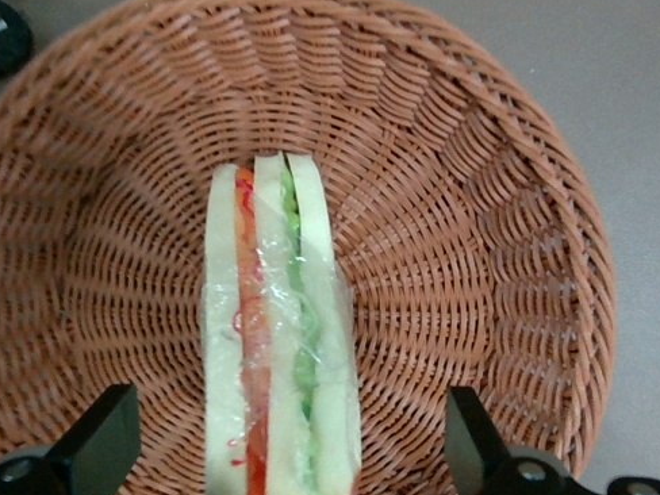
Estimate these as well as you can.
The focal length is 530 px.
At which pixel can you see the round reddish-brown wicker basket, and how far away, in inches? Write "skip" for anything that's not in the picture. <467, 183>, 10in
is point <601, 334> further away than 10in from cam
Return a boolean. false
